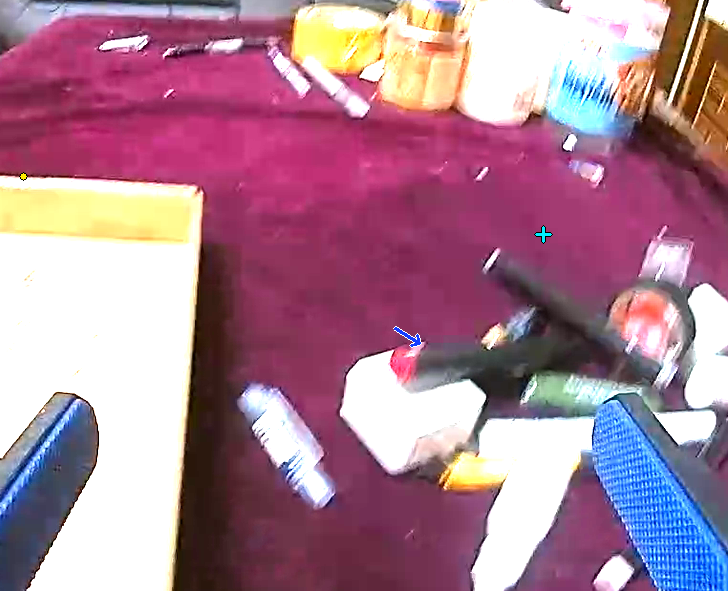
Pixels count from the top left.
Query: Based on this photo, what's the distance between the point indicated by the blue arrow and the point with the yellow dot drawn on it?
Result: 31 cm.
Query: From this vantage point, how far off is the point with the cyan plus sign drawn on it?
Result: 43 cm.
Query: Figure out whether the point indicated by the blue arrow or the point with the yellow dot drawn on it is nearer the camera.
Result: The point indicated by the blue arrow.
